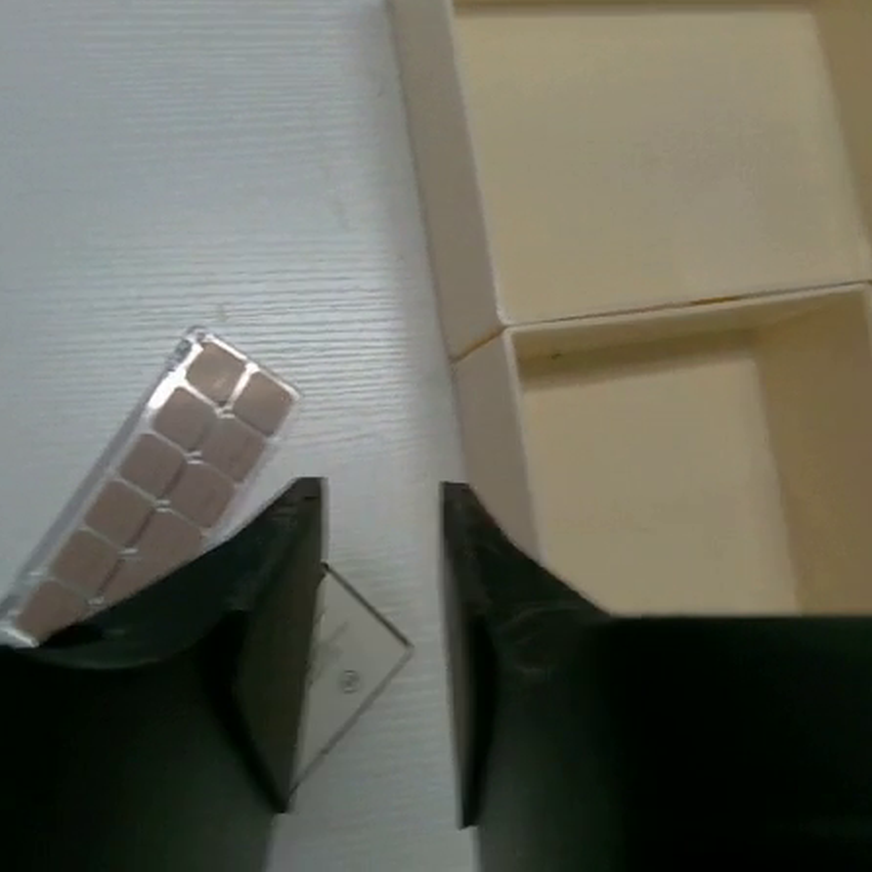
Input: If I poke the palette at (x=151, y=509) on its right side, will it slide toward the centre of the photo?
Output: no
Input: Would the palette get closer to the centre if the camera's view shifted right?
Output: no
